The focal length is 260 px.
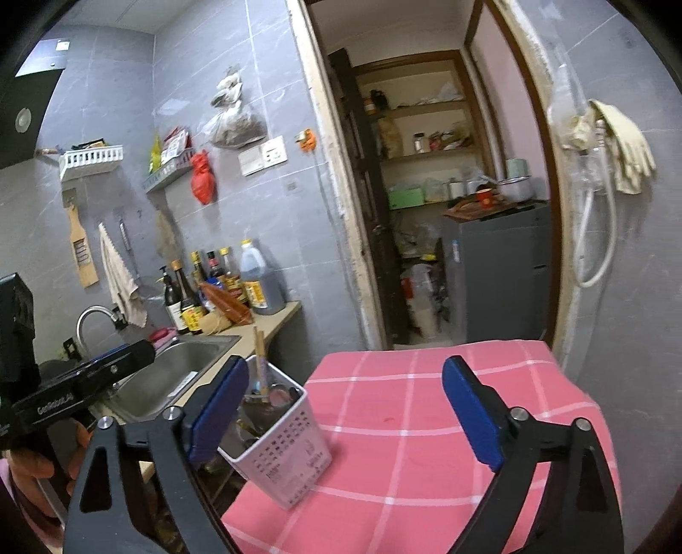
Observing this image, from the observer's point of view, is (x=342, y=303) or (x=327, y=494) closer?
(x=327, y=494)

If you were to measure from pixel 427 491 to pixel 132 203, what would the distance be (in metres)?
1.200

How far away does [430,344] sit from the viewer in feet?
5.519

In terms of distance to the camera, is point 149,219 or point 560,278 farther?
point 149,219

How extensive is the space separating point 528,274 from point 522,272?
3.4 centimetres

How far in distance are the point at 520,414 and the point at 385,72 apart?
2.226 meters

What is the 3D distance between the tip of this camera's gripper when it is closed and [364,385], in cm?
32.3

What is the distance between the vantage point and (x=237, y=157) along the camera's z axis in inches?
29.98

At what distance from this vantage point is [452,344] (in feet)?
5.228

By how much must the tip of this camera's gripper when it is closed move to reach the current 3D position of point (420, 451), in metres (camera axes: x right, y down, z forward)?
(0.101, 0.179, 0.156)

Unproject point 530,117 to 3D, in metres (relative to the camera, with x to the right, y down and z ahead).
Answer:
(0.891, -0.805, 0.795)

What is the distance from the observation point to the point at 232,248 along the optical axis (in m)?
0.902

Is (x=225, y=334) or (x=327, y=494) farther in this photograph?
(x=225, y=334)

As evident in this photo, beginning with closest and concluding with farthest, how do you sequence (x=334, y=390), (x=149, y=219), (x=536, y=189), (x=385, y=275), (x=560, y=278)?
(x=334, y=390) < (x=560, y=278) < (x=149, y=219) < (x=536, y=189) < (x=385, y=275)

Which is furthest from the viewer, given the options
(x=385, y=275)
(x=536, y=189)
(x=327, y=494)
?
(x=385, y=275)

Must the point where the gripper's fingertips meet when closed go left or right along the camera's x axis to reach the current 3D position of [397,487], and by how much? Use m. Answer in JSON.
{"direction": "right", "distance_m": 0.066}

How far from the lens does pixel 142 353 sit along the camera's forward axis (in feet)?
0.468

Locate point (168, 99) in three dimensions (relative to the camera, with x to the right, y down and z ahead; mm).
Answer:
(-753, -816, 727)

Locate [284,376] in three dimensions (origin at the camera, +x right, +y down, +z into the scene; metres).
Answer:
(-0.064, 0.099, 0.278)

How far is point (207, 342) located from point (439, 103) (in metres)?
2.056

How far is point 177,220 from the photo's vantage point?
0.939 m

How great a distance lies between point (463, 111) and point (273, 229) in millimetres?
1800

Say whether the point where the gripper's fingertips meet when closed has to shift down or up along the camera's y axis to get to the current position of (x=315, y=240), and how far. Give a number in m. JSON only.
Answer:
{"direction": "up", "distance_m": 0.182}

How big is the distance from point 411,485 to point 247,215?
86.6cm

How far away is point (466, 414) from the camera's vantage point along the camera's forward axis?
0.271 feet

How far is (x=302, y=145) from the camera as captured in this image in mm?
681

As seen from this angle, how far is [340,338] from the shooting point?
91.5 cm
